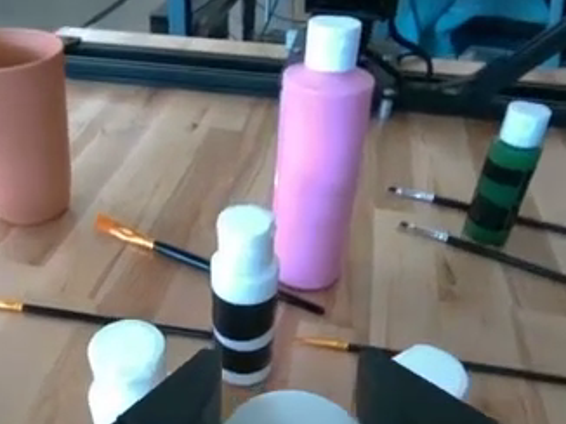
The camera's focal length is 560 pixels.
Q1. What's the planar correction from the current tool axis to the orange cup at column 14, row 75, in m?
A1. Left 0.148 m / up 0.062 m

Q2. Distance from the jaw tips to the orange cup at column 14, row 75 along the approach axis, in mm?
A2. Approx. 268 mm

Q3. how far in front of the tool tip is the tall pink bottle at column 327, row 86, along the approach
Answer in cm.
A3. Approx. 21.0 cm

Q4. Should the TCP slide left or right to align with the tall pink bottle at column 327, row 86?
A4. Right

